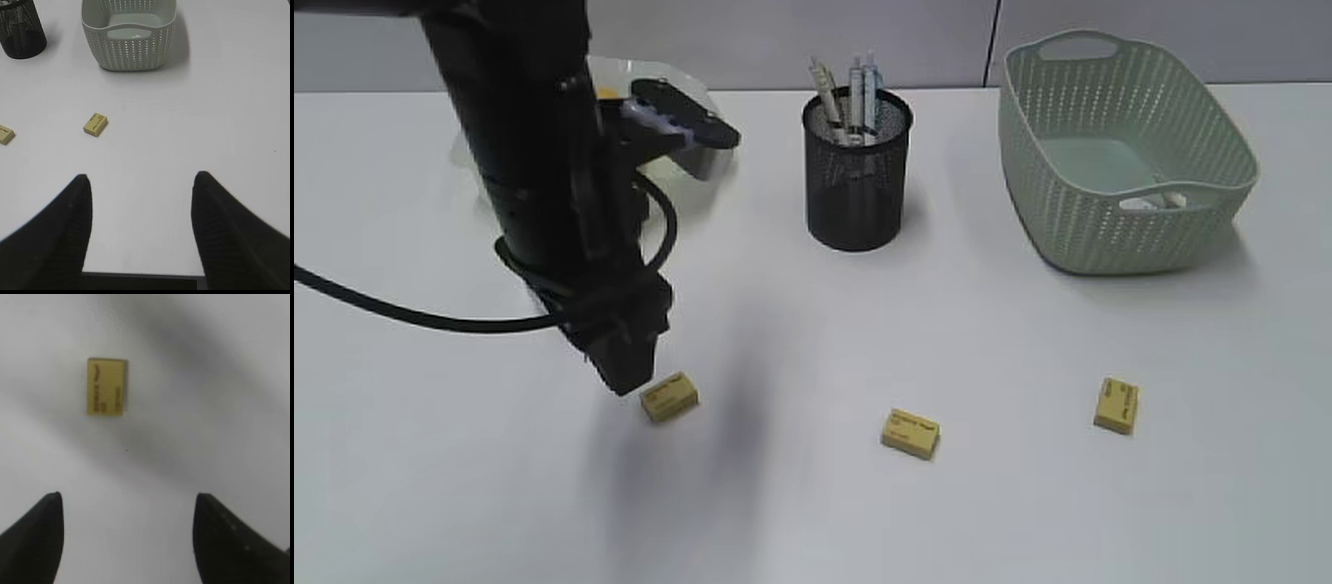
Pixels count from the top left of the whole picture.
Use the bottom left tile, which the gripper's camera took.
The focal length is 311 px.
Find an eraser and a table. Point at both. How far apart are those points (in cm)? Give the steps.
Eraser: pixel (106, 387), depth ≈ 17.6 cm
Table: pixel (235, 387), depth ≈ 18.8 cm
Gap across the image ≈ 7.7 cm
Depth gap = 18.8 − 17.6 = 1.2 cm
Straight-line distance = √(gap across the image² + depth gap²) = √(7.7² + 1.2²) = 7.8 cm
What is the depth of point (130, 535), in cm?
22.0
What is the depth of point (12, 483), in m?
0.203
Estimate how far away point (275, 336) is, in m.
0.180
